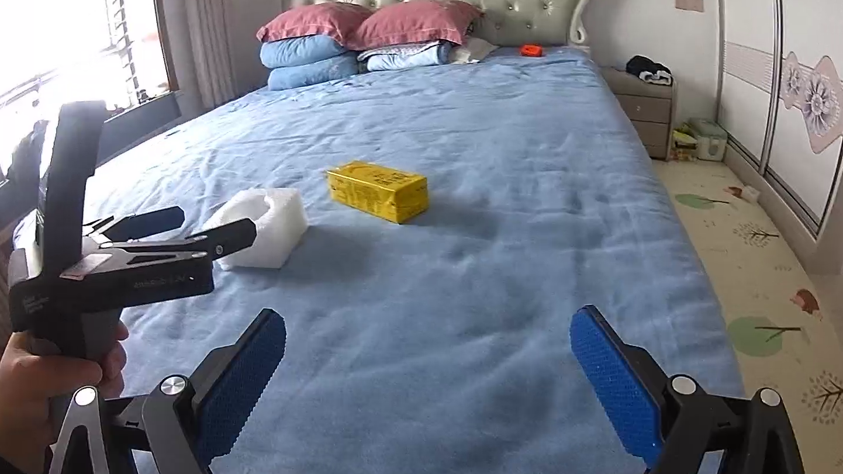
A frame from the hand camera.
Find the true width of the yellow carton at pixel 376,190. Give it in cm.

The estimated width of the yellow carton at pixel 376,190 is 5.9cm.

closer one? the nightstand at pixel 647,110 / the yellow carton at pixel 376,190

Of the nightstand at pixel 647,110 and the yellow carton at pixel 376,190, the one in front from the camera's view is the yellow carton.

